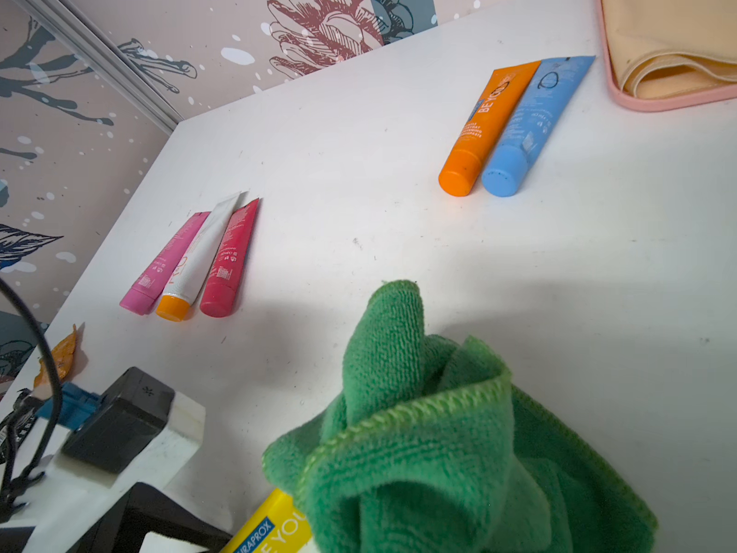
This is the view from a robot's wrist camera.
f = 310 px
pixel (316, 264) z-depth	0.272 m.
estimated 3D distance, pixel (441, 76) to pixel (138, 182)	0.669 m.
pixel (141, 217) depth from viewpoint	0.513 m.
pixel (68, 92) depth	0.574 m.
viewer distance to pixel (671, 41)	0.191 m.
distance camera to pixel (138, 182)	0.669 m.
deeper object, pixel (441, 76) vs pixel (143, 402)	Pixel (441, 76).
